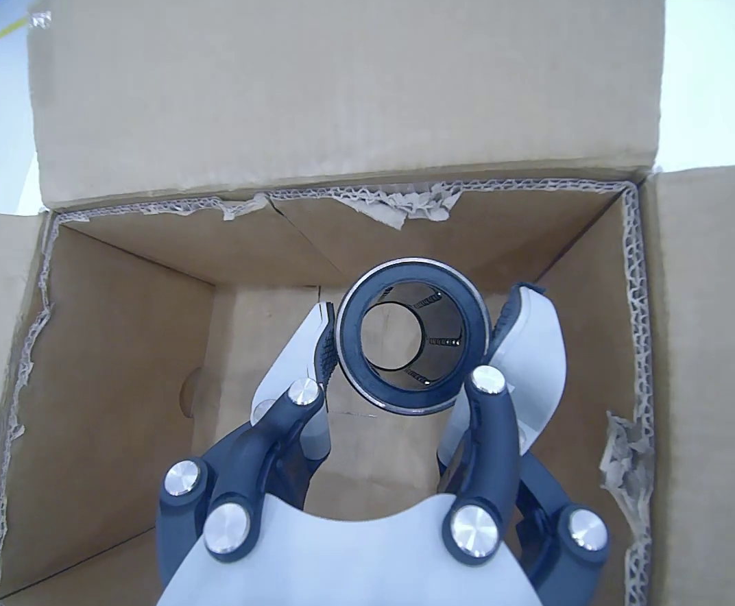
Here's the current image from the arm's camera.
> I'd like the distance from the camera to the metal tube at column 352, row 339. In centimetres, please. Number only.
11.3
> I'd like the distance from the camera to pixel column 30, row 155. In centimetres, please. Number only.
148.7
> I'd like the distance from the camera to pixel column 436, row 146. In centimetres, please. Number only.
12.7
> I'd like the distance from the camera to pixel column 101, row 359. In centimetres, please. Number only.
22.9
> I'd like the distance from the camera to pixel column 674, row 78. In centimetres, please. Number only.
27.1
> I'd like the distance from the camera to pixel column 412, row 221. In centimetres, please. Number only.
16.3
